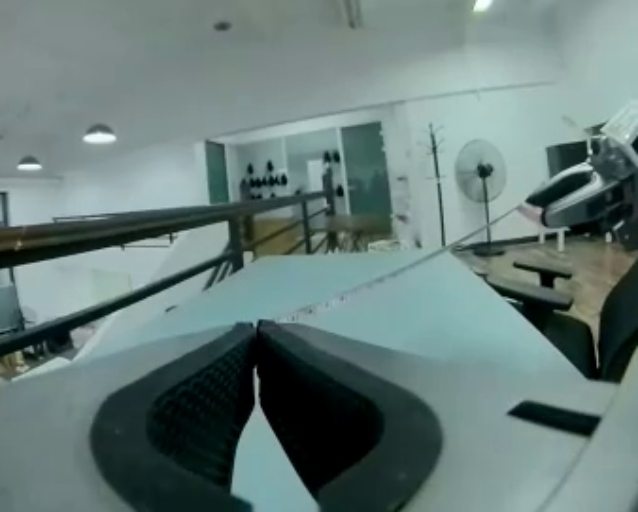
how much farther is the spot at column 297, row 172 compared to the tape at column 416, row 263
Don't use digits.
Answer:
Four hundred seven centimetres.
Quick check: how far is the tape at column 416, row 263 from the spot at column 293, row 57? Don't use digits.
Answer:
Three hundred sixty-two centimetres.
How far away does the spot at column 138, row 140 sit from the point where this was shot? Don't use digits.
Answer:
Three hundred eighty-one centimetres.
